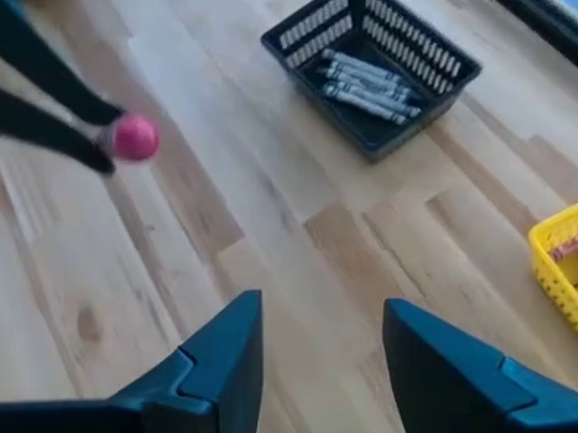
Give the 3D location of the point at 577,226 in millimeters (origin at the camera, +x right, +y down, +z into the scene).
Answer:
(196, 7, 320)

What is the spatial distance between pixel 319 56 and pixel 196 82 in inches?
4.95

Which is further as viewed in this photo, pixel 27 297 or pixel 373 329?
pixel 27 297

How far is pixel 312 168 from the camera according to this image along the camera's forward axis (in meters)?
0.419

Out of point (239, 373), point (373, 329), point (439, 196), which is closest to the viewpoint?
point (239, 373)

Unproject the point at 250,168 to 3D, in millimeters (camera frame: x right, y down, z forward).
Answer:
(-34, -42, 430)

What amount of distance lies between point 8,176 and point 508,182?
0.469 m

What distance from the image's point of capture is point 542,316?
33.5 centimetres

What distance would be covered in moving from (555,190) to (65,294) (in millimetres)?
416

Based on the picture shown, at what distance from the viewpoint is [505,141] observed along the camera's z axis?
0.396m

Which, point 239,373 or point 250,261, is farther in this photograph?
point 250,261

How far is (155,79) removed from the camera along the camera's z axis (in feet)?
1.622

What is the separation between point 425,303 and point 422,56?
8.26 inches

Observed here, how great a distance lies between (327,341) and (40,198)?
30.9cm

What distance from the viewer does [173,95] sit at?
481mm

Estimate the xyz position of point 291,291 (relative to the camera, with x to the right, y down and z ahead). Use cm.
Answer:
(0.2, 6.0, 37.6)

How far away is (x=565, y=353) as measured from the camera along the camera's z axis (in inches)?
12.69

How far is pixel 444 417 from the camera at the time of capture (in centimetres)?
7.4

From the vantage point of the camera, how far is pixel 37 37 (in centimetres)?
11.5

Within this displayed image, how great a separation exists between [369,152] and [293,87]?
127 millimetres

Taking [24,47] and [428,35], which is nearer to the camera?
[24,47]

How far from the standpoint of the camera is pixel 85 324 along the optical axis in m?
0.397

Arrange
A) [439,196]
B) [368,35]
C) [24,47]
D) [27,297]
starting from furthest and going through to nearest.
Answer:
[368,35] > [27,297] > [439,196] > [24,47]
